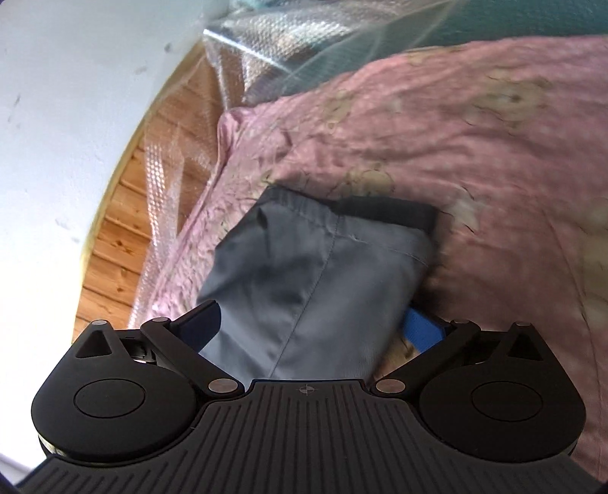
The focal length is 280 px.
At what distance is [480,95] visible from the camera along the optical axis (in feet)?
0.492

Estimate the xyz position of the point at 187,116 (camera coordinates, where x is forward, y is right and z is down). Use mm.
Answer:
(563, -269, -289)

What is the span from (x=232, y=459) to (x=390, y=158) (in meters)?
0.200

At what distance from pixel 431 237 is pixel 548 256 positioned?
0.228ft

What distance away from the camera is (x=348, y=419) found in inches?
1.90

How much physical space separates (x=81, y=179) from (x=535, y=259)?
2.437 feet

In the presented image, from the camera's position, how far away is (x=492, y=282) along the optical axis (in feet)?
0.379

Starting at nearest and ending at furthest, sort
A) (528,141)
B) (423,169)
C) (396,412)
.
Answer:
(396,412), (528,141), (423,169)

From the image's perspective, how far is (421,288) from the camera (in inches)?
5.59

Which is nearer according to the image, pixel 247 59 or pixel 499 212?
pixel 499 212

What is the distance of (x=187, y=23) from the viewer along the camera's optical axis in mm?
523

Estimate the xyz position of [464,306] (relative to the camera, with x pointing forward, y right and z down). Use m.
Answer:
(0.123, 0.079, 0.031)

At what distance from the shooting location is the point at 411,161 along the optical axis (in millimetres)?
179

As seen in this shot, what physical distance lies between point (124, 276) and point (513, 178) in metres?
0.717

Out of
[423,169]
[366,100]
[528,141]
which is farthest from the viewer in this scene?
[366,100]

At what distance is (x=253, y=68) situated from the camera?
574mm

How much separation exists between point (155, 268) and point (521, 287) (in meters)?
0.649

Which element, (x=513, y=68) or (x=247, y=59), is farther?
(x=247, y=59)

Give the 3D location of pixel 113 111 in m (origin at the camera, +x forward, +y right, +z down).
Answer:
(0.495, -0.445, -0.303)

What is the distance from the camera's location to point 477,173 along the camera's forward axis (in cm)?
14.0

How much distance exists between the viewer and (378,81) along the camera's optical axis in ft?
0.747

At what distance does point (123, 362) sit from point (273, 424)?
0.143ft

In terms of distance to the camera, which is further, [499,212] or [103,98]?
[103,98]
